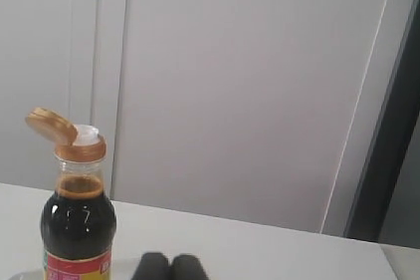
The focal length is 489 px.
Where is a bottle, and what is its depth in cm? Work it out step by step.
Location: (79, 272)
Edge pixels: (42, 237), (114, 233)
Size in the image = √((114 − 42)² + (237 − 233)²) = 72 px
Actual size ≈ 6.0 cm
Depth = focal length × actual size / size in the image = 489 × 6.0 / 72 = 40.8 cm
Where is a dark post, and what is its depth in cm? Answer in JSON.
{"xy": [405, 92], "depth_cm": 101.5}
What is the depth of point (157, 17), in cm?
107.0
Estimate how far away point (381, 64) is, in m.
1.05
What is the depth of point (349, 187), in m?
1.17
